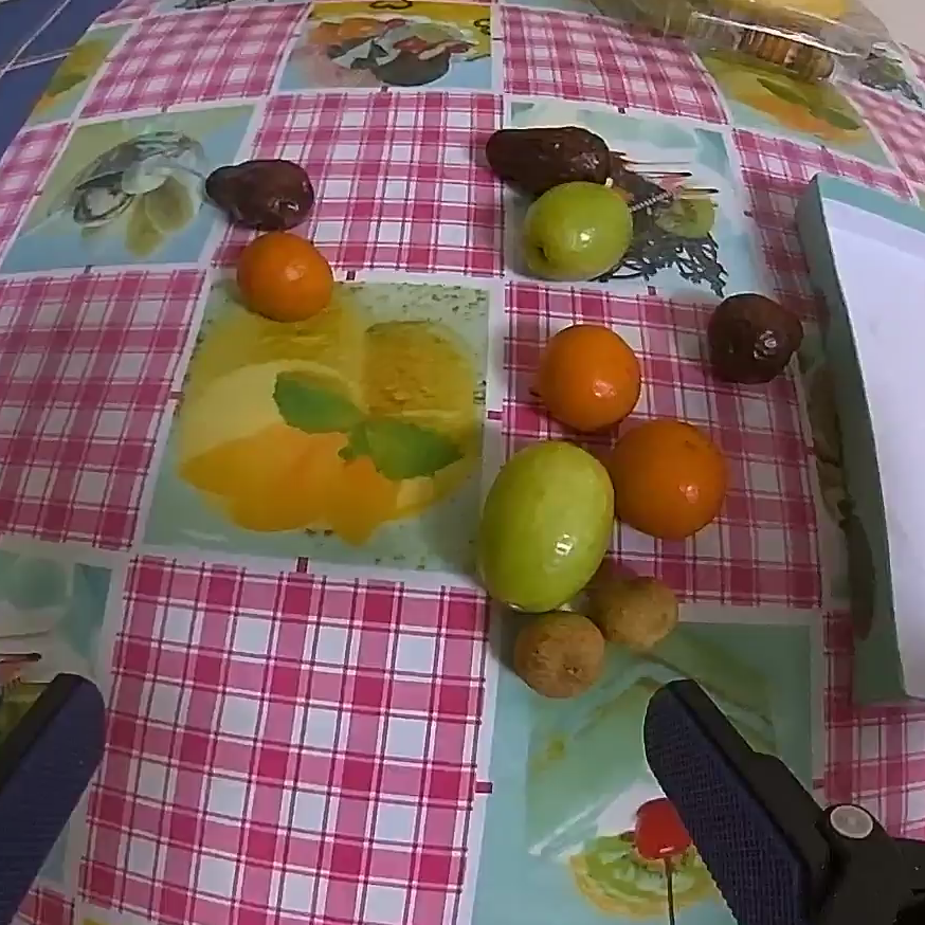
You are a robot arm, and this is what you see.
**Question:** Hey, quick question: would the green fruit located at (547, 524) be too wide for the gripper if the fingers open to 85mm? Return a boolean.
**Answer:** false

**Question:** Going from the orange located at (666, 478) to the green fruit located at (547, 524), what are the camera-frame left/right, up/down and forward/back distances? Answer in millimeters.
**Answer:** 40mm left, 13mm down, 8mm back

